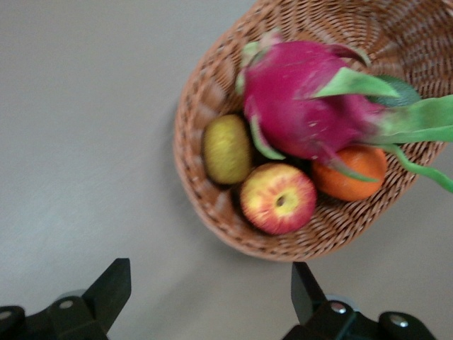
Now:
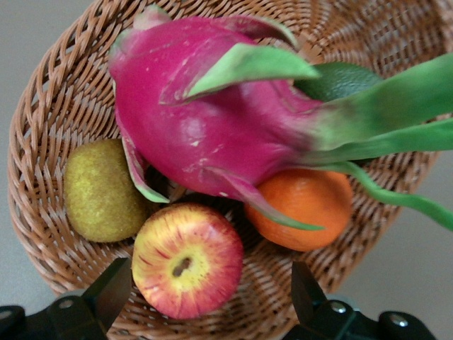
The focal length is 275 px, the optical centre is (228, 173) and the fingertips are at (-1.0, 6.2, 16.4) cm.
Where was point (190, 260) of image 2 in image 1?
[284, 198]
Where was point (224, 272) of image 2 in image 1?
[307, 206]
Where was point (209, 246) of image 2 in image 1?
[299, 189]
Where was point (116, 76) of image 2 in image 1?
[254, 76]
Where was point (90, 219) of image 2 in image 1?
[226, 166]
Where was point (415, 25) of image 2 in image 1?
[442, 52]
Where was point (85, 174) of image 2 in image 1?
[225, 137]
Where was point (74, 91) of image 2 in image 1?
[213, 81]
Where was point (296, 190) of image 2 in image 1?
[356, 159]
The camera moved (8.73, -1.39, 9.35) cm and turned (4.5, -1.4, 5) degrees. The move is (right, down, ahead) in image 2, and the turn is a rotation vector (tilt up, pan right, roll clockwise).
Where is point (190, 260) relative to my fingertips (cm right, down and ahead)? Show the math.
Same point in image 1: (284, 198)
Lens distortion: small
With the camera's turn undone = (284, 198) rotated by (-4.5, 1.4, -5) degrees = (295, 215)
Disparity in x = 295 − 190 = 105 px
Pixels from centre = 295 − 228 = 67 px
Depth = (focal length × move right − pixels from centre × move ahead) ÷ disparity = (275 × 8.73 − 67 × 9.35) ÷ 105 = (2400.75 − 626.45) ÷ 105 = 1774.3 ÷ 105 = 16.9 cm
Right of the camera = (x − centre x) × depth ÷ focal length = (190 − 228) × 16.9 ÷ 275 = -2.3 cm
Down from the camera = (y − centre y) × depth ÷ focal length = (260 − 173) × 16.9 ÷ 275 = 5.3 cm
Offset = (right, down, depth) − fingertips = (-2.3, 5.3, 16.9) − (-1.0, 6.2, 16.4) = (-1.3, -0.9, 0.5) cm
Between the fingers? maybe
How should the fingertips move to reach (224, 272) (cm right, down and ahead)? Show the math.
Same point in image 1: (307, 206)
Lens distortion: small
With the camera's turn undone = (307, 206) rotated by (-4.5, 1.4, -5) degrees = (319, 221)
Disparity in x = 319 − 224 = 95 px
Pixels from centre = 319 − 228 = 91 px
Depth = (focal length × move right − pixels from centre × move ahead) ÷ disparity = (275 × 8.73 − 91 × 9.35) ÷ 95 = (2400.75 − 850.85) ÷ 95 = 1549.9 ÷ 95 = 16.3 cm
Right of the camera = (x − centre x) × depth ÷ focal length = (224 − 228) × 16.3 ÷ 275 = -0.2 cm
Down from the camera = (y − centre y) × depth ÷ focal length = (272 − 173) × 16.3 ÷ 275 = 5.9 cm
Offset = (right, down, depth) − fingertips = (-0.2, 5.9, 16.3) − (-1.0, 6.2, 16.4) = (0.8, -0.3, -0.1) cm
Between the fingers? yes
